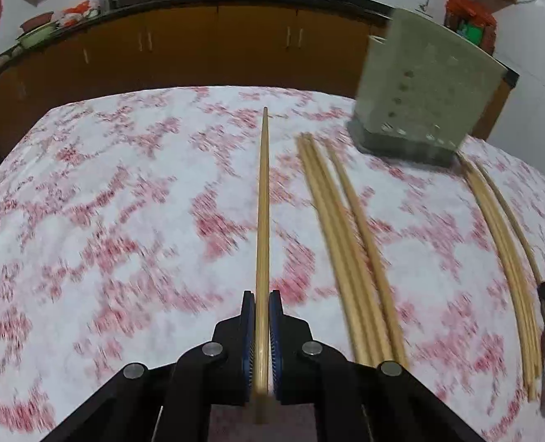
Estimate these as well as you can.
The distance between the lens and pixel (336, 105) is 29.2 cm.
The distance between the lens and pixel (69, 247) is 13.5 cm.
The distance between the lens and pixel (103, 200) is 16.4 cm.
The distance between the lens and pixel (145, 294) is 12.5 cm.
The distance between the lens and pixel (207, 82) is 122.0 cm.
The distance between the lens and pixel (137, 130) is 22.6 cm.
